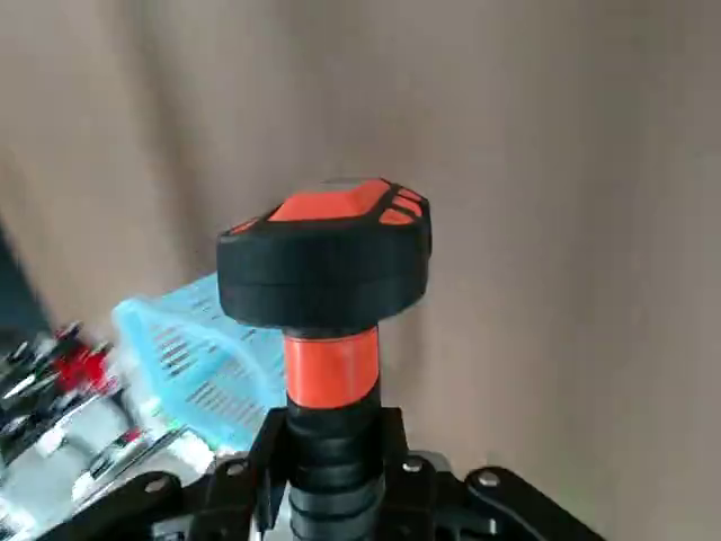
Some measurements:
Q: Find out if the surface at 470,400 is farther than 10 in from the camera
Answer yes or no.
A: Yes
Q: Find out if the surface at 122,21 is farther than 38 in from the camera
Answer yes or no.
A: No
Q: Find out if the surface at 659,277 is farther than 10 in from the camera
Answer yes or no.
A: Yes
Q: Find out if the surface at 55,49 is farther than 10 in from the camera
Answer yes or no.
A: Yes
